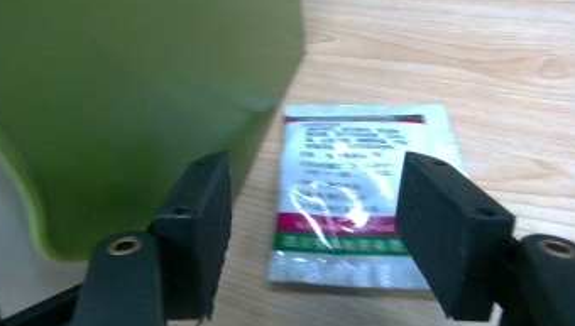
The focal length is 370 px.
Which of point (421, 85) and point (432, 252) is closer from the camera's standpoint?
point (432, 252)

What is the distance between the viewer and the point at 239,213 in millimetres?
145

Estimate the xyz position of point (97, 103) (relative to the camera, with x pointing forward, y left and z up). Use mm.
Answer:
(72, 38, 12)

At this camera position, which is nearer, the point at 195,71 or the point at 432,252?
the point at 432,252

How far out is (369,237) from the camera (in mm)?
126

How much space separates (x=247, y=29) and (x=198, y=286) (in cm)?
9.3

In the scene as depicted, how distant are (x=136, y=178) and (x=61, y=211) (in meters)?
0.018

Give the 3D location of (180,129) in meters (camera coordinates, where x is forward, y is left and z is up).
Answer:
(0.087, 0.026, 0.008)

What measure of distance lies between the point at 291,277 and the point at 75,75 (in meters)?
0.088

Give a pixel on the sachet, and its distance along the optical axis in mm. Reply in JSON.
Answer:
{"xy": [359, 195], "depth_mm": 135}

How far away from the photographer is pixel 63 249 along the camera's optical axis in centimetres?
6.7

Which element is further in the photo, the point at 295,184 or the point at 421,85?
the point at 421,85

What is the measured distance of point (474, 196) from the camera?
0.074m

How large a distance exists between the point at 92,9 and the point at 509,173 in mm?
147

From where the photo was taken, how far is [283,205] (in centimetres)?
13.4

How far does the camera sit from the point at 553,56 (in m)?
0.177

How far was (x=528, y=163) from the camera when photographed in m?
0.145

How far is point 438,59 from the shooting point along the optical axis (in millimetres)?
184
